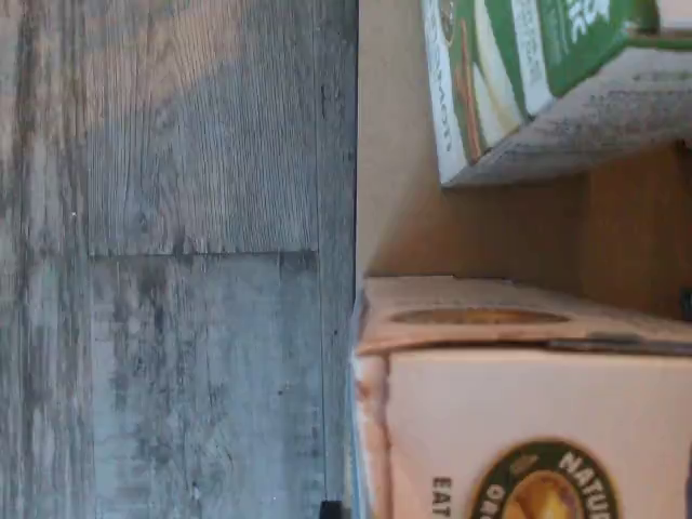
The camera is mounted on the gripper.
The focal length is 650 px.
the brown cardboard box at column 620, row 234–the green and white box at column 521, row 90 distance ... 173mm
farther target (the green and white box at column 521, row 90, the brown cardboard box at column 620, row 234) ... The brown cardboard box
